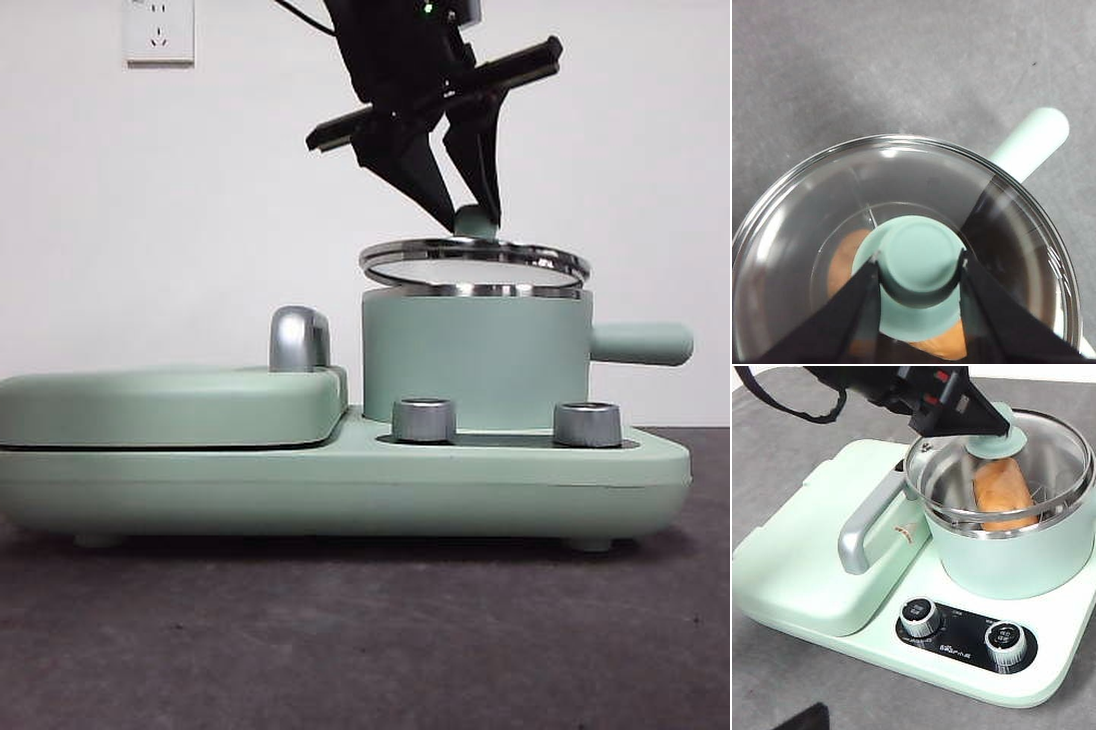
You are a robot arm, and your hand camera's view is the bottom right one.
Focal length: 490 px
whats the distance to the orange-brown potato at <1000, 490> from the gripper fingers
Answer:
Approximately 12.5 in.
